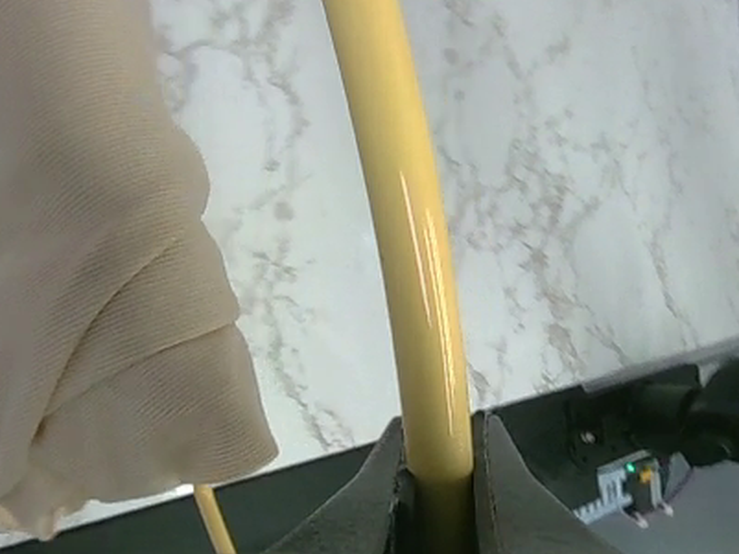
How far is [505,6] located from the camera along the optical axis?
608mm

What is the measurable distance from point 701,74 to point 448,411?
2.535ft

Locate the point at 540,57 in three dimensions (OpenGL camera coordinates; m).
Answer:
(0.148, 0.188, -0.626)

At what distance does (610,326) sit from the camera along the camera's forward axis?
26.03 inches

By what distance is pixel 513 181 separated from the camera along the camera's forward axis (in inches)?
23.77

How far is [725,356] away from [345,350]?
1.580 feet

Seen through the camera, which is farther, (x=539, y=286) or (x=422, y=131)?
(x=539, y=286)

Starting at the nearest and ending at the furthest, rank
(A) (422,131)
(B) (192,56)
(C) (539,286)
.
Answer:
(A) (422,131)
(B) (192,56)
(C) (539,286)

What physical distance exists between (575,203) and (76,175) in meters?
0.510

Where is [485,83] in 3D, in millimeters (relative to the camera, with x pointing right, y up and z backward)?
(95, 156, -593)

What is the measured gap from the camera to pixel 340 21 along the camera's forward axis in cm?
10.0

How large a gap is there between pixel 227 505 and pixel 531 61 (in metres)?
0.431

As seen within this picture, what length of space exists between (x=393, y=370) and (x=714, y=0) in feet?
1.863

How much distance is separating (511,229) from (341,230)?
6.35 inches

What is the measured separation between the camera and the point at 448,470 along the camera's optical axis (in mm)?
103

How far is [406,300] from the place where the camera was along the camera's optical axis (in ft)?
0.332

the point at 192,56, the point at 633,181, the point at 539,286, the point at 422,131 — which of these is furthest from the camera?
the point at 633,181

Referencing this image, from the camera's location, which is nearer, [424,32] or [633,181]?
[424,32]

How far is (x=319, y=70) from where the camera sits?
20.22 inches

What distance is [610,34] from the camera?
0.677 m

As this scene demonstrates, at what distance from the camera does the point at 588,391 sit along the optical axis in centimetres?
63.5

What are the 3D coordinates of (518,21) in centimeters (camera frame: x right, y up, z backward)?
(12.6, 21.4, -61.5)

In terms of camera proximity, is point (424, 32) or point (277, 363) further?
point (424, 32)
